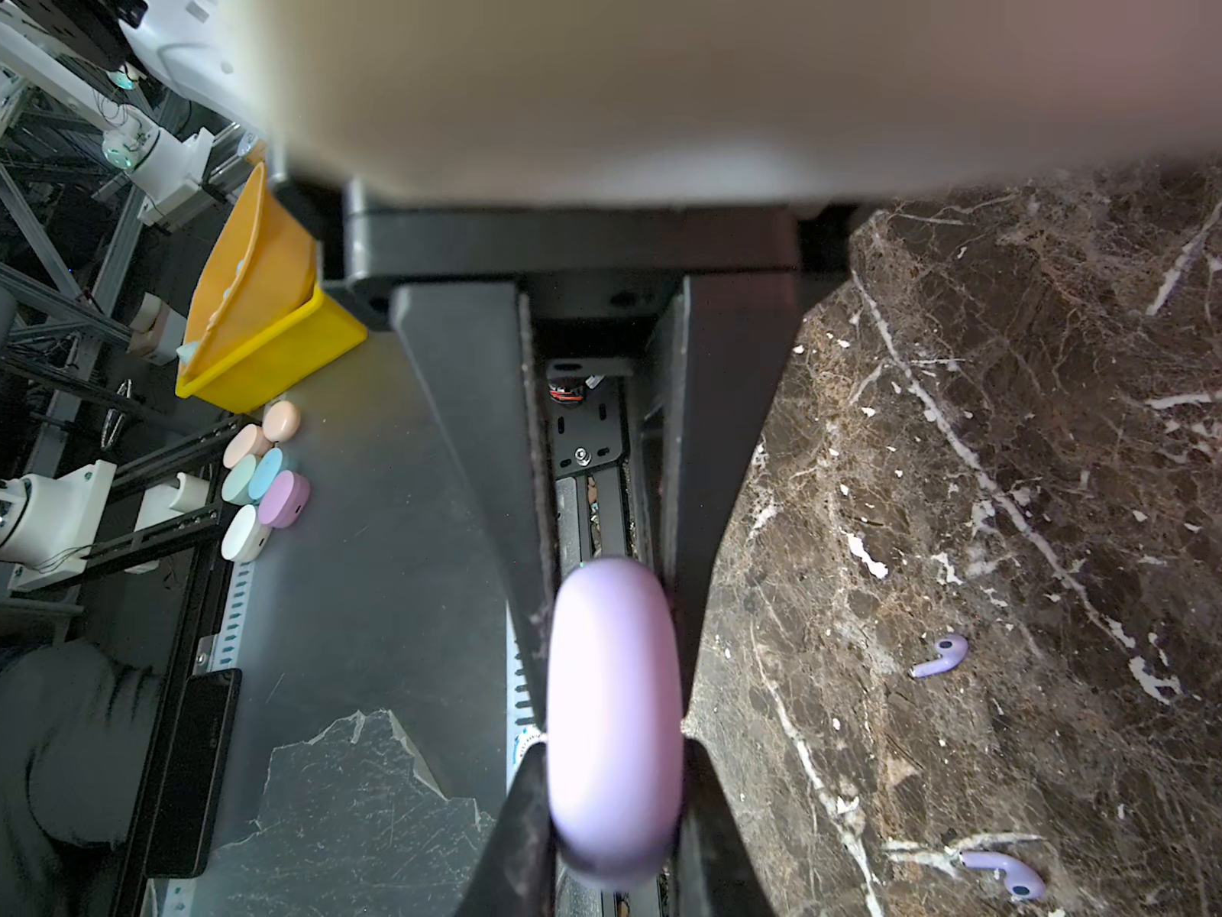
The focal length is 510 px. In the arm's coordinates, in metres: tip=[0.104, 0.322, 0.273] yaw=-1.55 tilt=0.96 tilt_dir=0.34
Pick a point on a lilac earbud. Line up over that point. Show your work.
Lilac earbud: pixel (952, 644)
Spot straight below the gripper: (776, 737)
Error right in the image ≈ 0.102 m
Error up in the image ≈ 0.044 m
Image right, in the arm's axes = (cos(yaw), sin(yaw)) = (cos(-1.55), sin(-1.55)) = (0.021, -1.000)
Image up, in the arm's axes = (-sin(yaw), cos(yaw)) = (1.000, 0.021)
Move = error right × image right + error up × image up = 0.102 × (0.021, -1.000) + 0.044 × (1.000, 0.021) = (0.046, -0.101) m
New position = tip + move = (0.104, 0.322) + (0.046, -0.101) = (0.150, 0.221) m
Length of the move = √(0.046² + (-0.101)²) = 0.111 m
Lined up before the move (within 0.02 m)? 0.111 ≥ 0.02, so no
